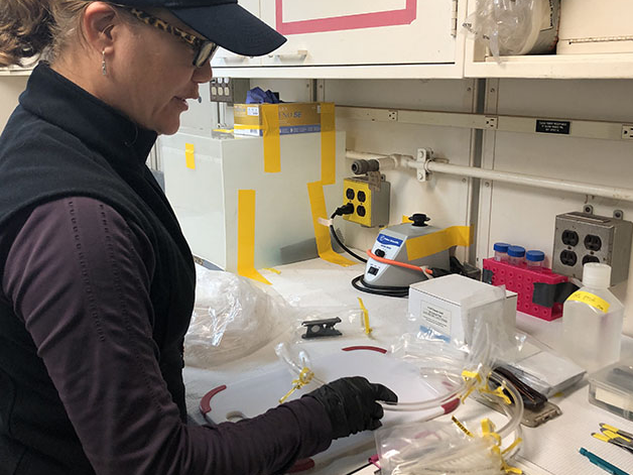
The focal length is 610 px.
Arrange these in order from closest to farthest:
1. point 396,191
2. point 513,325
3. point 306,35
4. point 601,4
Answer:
point 601,4
point 513,325
point 306,35
point 396,191

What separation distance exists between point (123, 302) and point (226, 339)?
65 centimetres

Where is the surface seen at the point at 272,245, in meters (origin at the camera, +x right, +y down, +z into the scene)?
(-0.13, 0.02, 1.85)

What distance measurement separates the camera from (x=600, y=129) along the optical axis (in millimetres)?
1303

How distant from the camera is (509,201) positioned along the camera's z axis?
1551mm

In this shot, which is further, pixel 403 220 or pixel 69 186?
pixel 403 220

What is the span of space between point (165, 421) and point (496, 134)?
1179 millimetres

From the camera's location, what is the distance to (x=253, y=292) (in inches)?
54.2

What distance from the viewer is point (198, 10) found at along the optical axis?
0.72 metres

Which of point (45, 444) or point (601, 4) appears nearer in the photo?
point (45, 444)

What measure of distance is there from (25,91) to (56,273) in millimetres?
306

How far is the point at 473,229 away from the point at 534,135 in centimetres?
31

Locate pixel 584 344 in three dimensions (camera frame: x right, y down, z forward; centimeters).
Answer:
(51, 21, 118)

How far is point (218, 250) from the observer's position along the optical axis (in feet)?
5.89

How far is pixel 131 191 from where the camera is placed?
721mm

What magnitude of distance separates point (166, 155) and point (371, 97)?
0.68m

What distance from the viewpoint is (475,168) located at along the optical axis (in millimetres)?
1572

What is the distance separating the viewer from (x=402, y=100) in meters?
1.78

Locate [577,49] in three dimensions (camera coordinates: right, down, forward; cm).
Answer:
(46, -33, 108)

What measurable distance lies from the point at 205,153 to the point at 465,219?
761mm

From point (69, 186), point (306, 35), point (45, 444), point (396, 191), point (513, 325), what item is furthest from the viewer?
point (396, 191)

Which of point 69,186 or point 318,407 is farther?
point 318,407

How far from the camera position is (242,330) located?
1.27 meters
